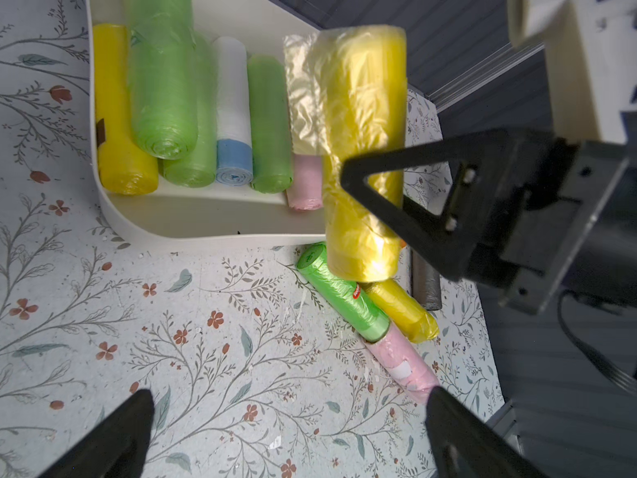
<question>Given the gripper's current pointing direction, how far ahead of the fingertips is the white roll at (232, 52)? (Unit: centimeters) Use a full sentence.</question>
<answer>To be level with the white roll at (232, 52), the gripper must still advance 29 centimeters.</answer>
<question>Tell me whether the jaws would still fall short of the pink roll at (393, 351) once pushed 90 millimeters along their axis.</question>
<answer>Yes</answer>
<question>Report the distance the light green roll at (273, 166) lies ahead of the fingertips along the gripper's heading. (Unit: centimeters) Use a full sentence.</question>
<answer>The light green roll at (273, 166) lies ahead of the gripper tips, along the gripper axis, by 24 centimeters.</answer>
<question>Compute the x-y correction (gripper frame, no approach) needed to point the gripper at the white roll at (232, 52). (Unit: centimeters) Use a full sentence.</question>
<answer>The sideways and vertical offset from the gripper's axis to the white roll at (232, 52) is 6 centimeters to the left and 13 centimeters up.</answer>
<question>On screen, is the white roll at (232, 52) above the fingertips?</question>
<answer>Yes.</answer>
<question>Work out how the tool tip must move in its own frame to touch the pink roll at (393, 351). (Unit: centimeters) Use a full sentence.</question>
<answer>The hand-frame displacement from the fingertips to the pink roll at (393, 351) is 14 centimeters to the right, 19 centimeters down and 20 centimeters forward.</answer>
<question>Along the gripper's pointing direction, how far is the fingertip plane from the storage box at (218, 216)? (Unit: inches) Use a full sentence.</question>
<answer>The gripper's remaining advance to be level with the storage box at (218, 216) is 9 inches.</answer>
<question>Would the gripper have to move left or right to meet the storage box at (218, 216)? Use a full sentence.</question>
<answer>With the gripper as reference, the storage box at (218, 216) sits to the left.</answer>
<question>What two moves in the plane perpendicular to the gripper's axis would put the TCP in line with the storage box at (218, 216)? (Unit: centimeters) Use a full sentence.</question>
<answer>The in-plane displacement from the gripper axis to the storage box at (218, 216) amounts to 7 centimeters to the left and 2 centimeters down.</answer>
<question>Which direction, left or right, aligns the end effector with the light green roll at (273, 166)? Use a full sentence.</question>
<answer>Relative to the end effector, the light green roll at (273, 166) falls on the left.</answer>
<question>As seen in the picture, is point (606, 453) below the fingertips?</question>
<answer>Yes.</answer>
